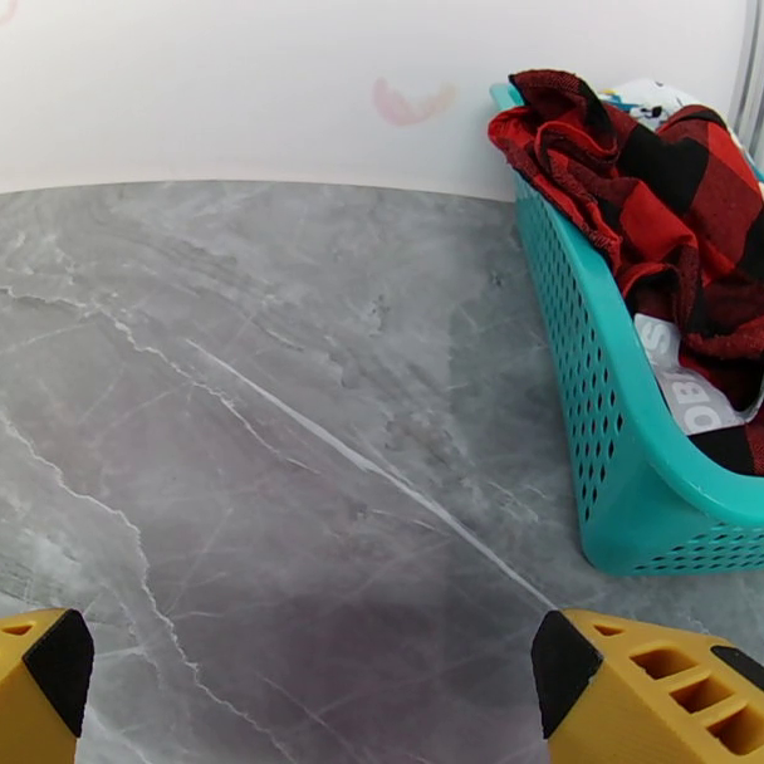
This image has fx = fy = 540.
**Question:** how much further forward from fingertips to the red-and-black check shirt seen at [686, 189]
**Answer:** 130 mm

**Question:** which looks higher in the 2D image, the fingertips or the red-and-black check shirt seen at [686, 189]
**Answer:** the red-and-black check shirt seen at [686, 189]

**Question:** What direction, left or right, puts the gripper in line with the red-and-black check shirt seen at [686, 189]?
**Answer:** right

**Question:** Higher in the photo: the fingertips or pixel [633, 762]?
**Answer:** the fingertips

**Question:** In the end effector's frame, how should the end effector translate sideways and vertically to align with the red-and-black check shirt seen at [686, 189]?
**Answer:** right: 158 mm / up: 82 mm

